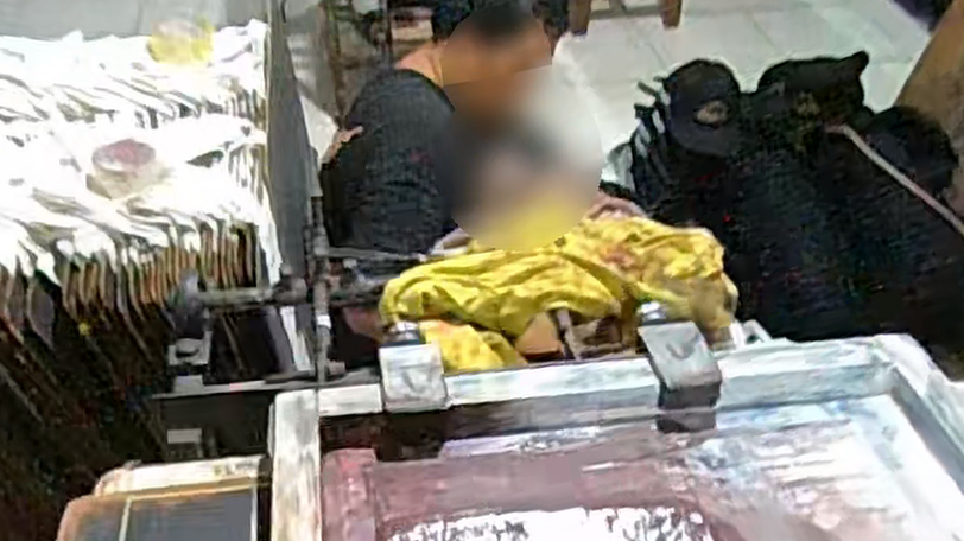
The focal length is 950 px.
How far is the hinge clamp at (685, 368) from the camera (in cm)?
83.3
